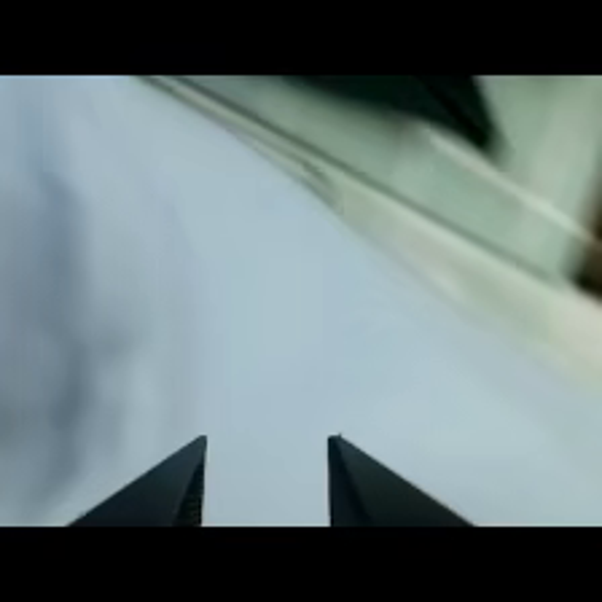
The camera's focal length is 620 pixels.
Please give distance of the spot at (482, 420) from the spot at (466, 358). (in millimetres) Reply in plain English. Close to 38 mm.
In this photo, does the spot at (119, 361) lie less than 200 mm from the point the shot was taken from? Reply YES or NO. NO
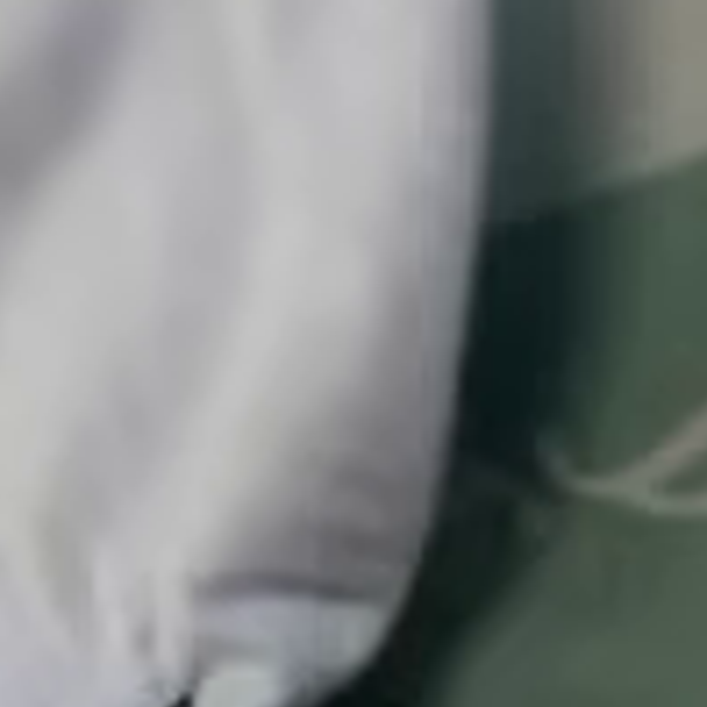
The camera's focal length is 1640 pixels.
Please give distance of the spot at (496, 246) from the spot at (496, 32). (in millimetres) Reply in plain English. Close to 17 mm.
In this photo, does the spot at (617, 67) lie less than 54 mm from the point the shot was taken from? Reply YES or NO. NO
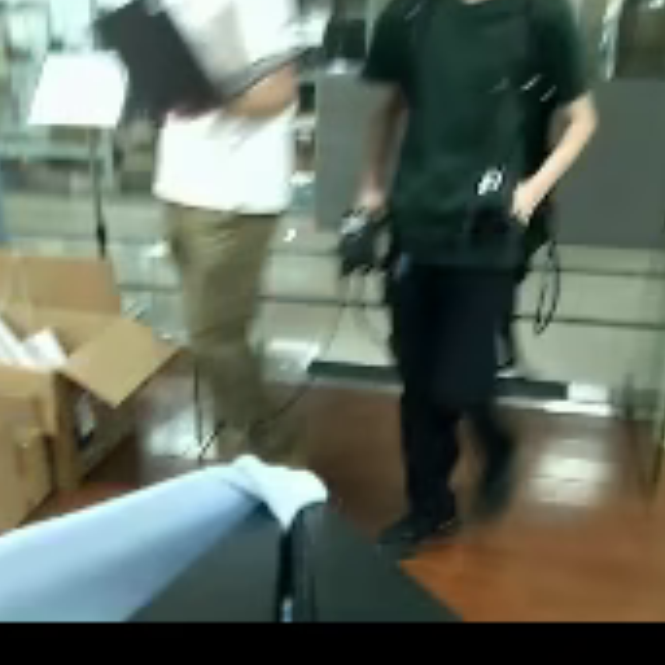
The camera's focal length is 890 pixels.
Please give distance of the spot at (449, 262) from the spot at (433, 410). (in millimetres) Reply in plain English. Close to 336 mm.
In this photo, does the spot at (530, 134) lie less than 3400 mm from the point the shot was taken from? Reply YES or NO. YES
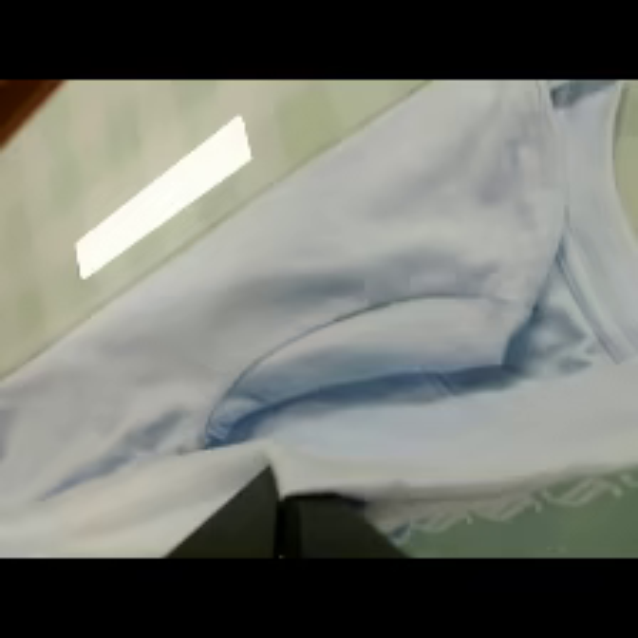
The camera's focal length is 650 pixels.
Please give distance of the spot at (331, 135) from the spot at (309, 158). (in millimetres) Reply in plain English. Close to 19 mm.
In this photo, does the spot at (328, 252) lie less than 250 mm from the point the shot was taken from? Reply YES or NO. NO
